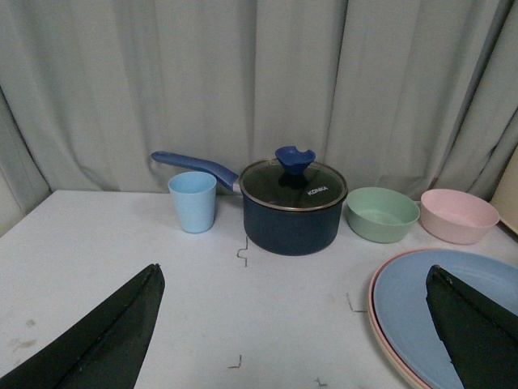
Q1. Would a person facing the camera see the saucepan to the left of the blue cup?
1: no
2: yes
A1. 2

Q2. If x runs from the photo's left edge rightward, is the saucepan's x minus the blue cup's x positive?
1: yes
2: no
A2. 1

